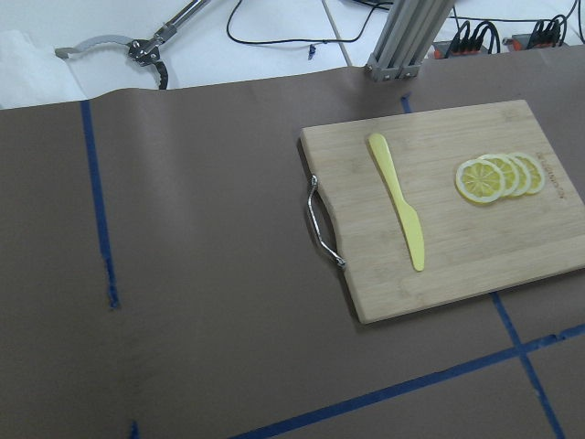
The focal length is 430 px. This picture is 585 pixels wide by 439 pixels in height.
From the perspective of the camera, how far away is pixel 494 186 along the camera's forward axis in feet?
1.695

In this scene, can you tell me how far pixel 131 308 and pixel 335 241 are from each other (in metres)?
0.224

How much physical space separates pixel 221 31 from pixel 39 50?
26.9cm

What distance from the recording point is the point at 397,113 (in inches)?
22.28

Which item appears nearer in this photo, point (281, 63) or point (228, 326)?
point (228, 326)

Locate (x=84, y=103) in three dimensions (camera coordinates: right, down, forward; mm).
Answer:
(-245, -139, 500)

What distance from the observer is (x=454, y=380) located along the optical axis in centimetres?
43.7

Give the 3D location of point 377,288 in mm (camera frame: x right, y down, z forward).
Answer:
(89, 70, 449)

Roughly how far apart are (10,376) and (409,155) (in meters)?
0.477

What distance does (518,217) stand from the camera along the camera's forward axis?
513mm

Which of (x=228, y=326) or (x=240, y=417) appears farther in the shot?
(x=228, y=326)

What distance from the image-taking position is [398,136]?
53.5cm

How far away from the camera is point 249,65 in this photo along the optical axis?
0.670 meters

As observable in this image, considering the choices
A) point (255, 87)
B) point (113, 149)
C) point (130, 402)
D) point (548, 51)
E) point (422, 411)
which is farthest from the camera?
point (548, 51)

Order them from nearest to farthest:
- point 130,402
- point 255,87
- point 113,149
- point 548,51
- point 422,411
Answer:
point 130,402
point 422,411
point 113,149
point 255,87
point 548,51

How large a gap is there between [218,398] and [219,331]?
0.061m

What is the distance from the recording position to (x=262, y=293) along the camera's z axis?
1.451 ft

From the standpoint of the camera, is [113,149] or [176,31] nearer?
[113,149]

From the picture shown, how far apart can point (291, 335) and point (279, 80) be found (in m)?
0.328

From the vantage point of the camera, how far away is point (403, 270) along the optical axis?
0.462m

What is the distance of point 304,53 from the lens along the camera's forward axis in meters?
0.698

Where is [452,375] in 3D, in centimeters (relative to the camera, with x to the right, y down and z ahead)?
(16.5, 15.8, 43.9)

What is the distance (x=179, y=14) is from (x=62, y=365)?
54.7 centimetres
